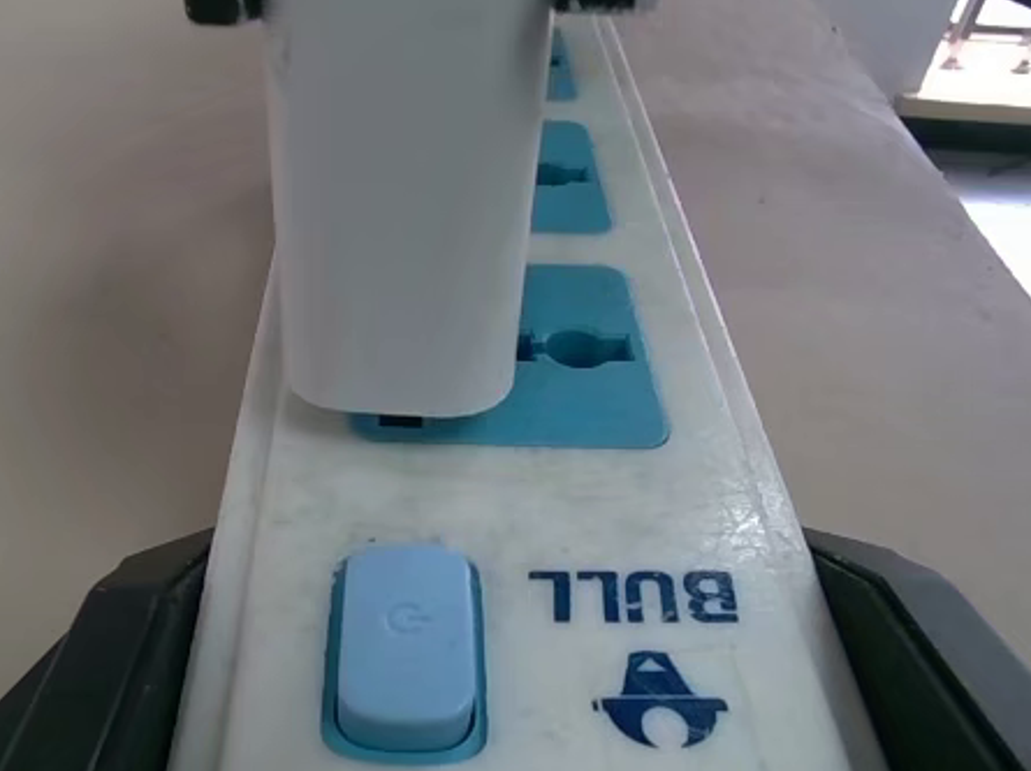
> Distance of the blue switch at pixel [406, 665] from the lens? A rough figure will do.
About 7 cm
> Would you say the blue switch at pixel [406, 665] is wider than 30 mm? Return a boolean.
False
